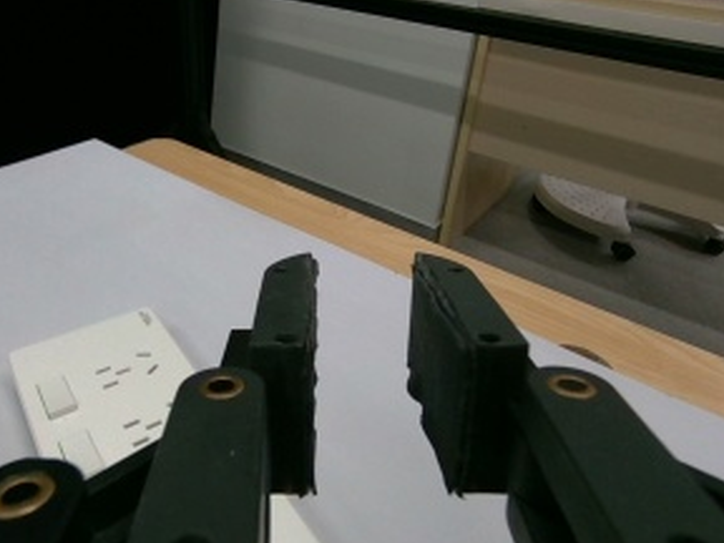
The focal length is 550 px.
(1) What's the distance between the strip at (104,388) and the spot at pixel (428,340)?
Solution: 0.24 m
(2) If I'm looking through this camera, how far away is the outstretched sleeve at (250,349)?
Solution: Not in the image
